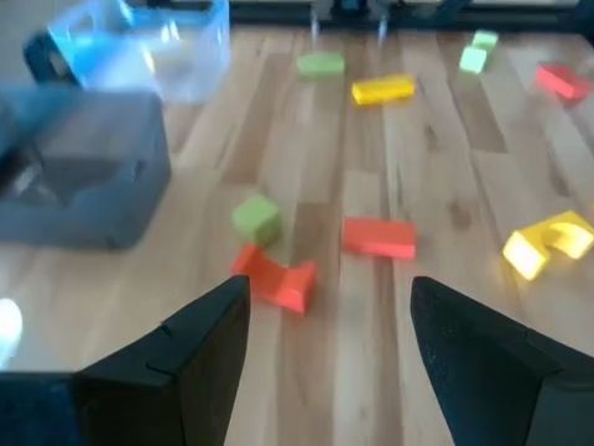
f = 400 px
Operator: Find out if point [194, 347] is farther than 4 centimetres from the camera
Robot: Yes.
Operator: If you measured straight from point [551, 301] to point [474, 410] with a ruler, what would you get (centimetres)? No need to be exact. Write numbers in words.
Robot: Twenty-nine centimetres.
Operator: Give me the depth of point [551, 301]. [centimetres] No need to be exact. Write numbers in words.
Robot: Thirty-one centimetres.
